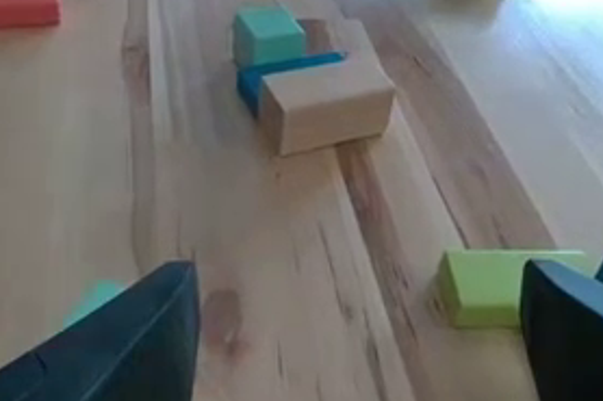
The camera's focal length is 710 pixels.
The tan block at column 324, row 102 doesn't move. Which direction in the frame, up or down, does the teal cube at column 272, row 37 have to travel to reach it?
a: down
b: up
a
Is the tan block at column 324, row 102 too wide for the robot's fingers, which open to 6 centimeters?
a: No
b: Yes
a
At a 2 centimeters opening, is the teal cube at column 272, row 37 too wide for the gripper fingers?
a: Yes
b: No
a
